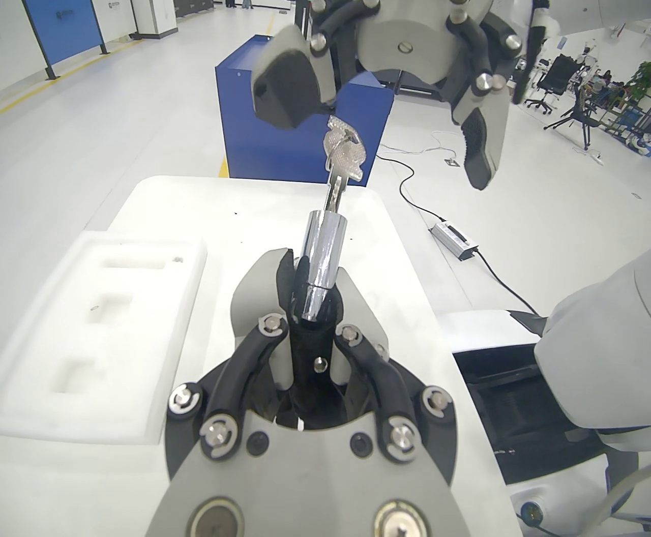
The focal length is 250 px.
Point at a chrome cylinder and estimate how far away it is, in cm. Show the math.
Position in the image: (326, 226)
Opposite edges: (307, 320), (329, 211)
Size in the image = √((329 − 307)² + (320 − 211)²) = 111 px
True size ≈ 5.0 cm
Depth = focal length × true size / size in the image = 250 × 5.0 / 111 = 11.3 cm
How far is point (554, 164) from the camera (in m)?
2.689
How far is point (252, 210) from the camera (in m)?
0.542
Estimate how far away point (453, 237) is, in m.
1.447
